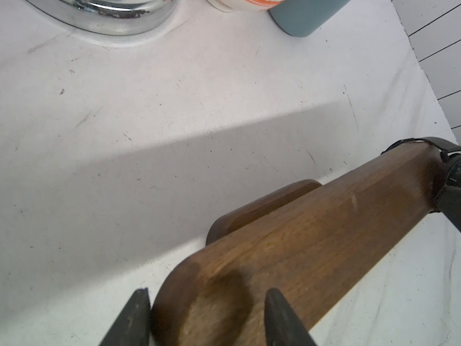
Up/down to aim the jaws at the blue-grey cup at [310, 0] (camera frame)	Up
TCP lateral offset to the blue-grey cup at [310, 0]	Right by 4.3 in
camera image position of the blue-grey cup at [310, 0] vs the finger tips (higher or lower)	Higher
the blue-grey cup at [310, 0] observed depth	10.4 in
